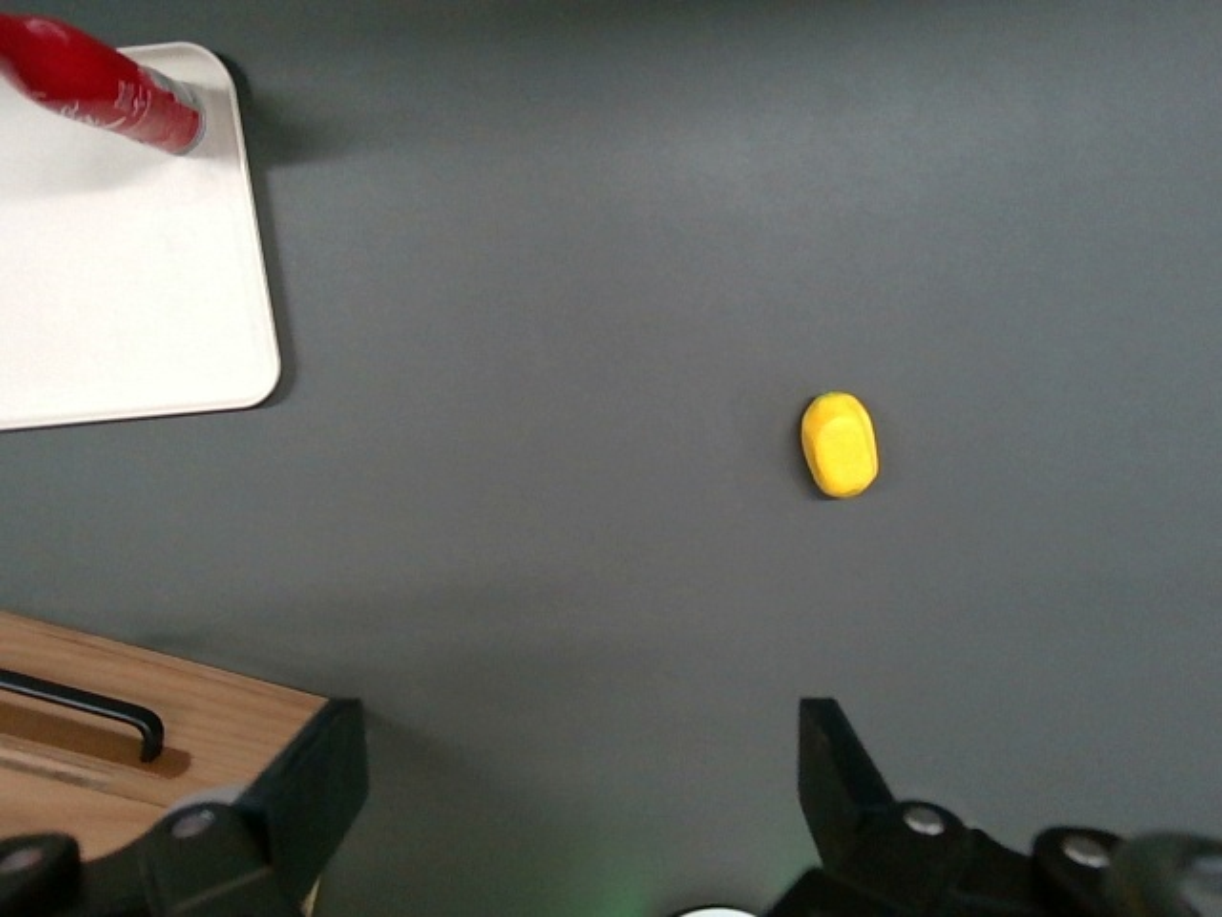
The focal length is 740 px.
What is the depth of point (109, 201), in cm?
56.1
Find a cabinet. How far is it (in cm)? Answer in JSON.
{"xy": [136, 717], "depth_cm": 49.7}
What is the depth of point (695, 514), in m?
0.60
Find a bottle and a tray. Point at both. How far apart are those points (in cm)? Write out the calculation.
Bottle: pixel (102, 86), depth ≈ 41.9 cm
Tray: pixel (136, 287), depth ≈ 57.1 cm
Difference across the image ≈ 11.4 cm
Depth difference = 57.1 − 41.9 = 15.2 cm
Distance = √(difference across the image² + depth difference²) = √(11.4² + 15.2²) = 19.0 cm
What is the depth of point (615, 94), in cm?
54.3
